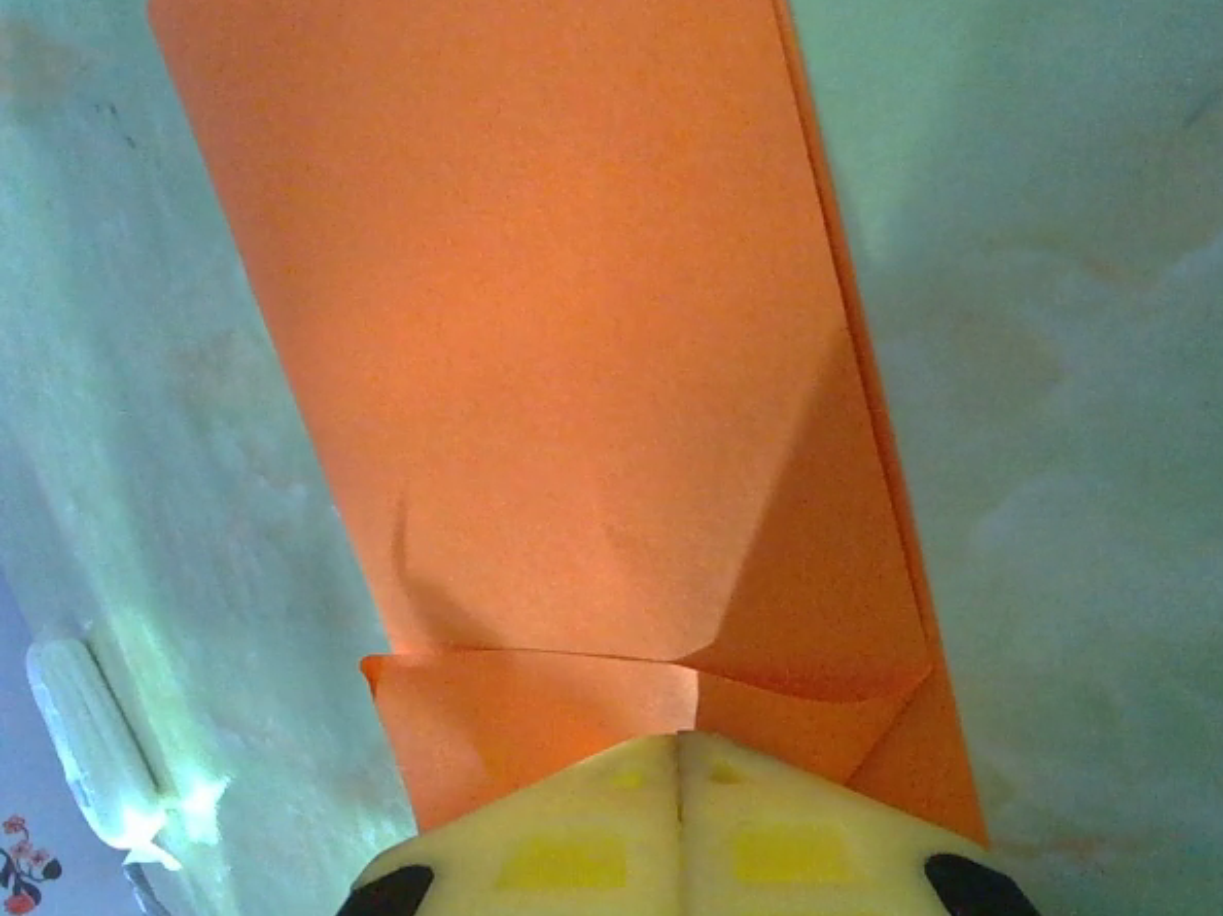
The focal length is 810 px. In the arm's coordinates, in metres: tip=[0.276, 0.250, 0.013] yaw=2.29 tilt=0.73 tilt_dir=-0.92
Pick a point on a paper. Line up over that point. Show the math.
Paper: at (556, 338)
Where the gripper would land: (692, 763)
Gap right in the image: about -0.017 m
Gap up in the image: about 0.048 m
Image right, in the arm's axes = (cos(yaw), sin(yaw)) = (cos(2.29), sin(2.29)) = (-0.659, 0.752)
Image up, in the arm's axes = (-sin(yaw), cos(yaw)) = (-0.752, -0.659)
Move = gap right * image right + gap up * image up = -0.017 * (-0.659, 0.752) + 0.048 * (-0.752, -0.659) = (-0.025, -0.044) m
New position = tip + move = (0.276, 0.250) + (-0.025, -0.044) = (0.251, 0.206) m
Length of the move = sqrt((-0.025)^2 + (-0.044)^2) = 0.051 m
Lined up before moving (within 0.02 m)? 0.051 >= 0.02, so no
